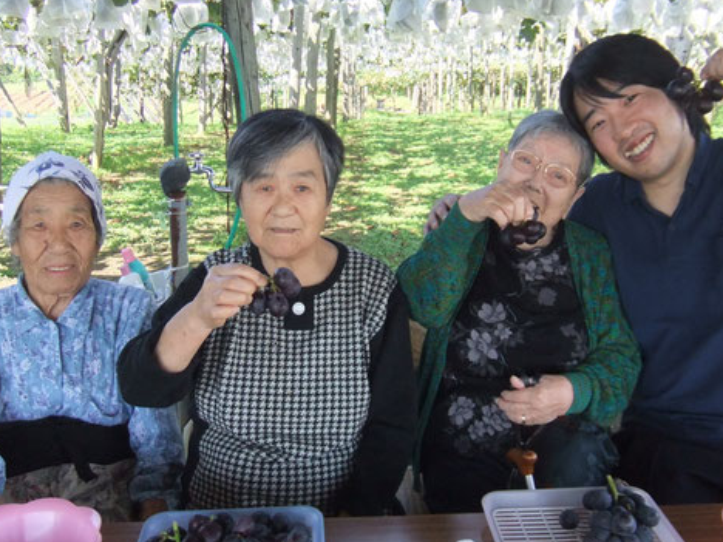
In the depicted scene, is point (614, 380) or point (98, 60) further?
point (98, 60)

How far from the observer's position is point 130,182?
12.3 metres

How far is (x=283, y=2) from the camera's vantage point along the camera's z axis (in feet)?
10.6

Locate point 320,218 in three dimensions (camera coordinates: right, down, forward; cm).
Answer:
(-12, -15, 186)

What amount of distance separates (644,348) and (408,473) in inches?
42.6

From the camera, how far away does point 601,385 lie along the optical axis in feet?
6.63

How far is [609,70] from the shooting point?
2.06 m

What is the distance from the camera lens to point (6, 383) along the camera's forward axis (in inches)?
79.6

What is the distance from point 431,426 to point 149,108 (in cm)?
3974

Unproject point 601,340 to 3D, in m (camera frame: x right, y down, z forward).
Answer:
(0.81, 0.23, 2.14)

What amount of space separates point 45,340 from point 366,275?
3.39ft

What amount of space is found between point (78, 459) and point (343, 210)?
786 centimetres

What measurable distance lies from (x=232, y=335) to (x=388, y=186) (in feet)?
32.8

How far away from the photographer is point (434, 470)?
225cm

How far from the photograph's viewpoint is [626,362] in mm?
2086

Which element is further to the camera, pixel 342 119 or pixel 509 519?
pixel 342 119

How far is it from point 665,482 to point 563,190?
1.00m

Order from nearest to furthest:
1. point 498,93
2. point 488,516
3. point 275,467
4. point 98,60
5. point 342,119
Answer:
point 488,516 → point 275,467 → point 98,60 → point 342,119 → point 498,93

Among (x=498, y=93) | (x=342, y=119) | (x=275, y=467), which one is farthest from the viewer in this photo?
(x=498, y=93)

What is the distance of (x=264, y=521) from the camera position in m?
1.37

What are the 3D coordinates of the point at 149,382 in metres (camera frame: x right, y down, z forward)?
(-0.57, 0.30, 1.71)

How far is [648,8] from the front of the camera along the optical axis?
10.8ft

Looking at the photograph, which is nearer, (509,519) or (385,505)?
(509,519)
